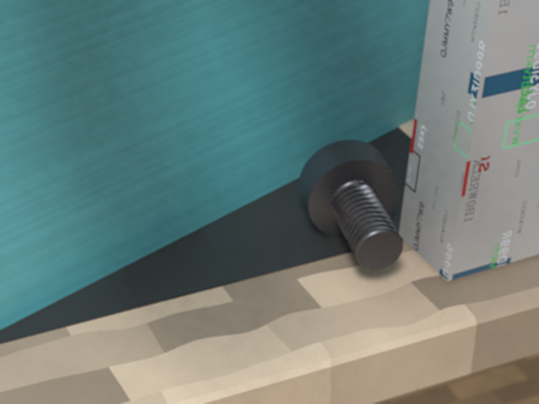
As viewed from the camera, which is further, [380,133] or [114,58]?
[380,133]

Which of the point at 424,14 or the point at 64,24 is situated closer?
the point at 64,24

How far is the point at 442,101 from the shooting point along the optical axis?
54.5 cm

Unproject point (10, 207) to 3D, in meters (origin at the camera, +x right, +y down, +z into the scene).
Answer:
(-0.092, 0.002, 0.505)

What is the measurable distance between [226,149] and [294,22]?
5.9cm

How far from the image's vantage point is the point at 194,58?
544 mm

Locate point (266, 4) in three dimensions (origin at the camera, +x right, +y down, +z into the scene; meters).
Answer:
(-0.001, -0.078, 0.562)

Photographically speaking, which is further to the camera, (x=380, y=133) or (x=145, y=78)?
(x=380, y=133)

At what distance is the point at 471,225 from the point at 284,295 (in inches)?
3.09

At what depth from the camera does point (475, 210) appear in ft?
1.83

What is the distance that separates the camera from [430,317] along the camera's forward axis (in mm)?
553

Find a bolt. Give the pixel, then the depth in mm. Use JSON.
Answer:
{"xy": [354, 199], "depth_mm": 569}

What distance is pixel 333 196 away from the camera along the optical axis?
22.78 inches

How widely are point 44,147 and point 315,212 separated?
0.13 m

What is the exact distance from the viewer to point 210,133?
0.57 metres

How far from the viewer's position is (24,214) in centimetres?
51.2

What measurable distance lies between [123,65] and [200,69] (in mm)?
42

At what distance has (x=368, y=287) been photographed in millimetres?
567
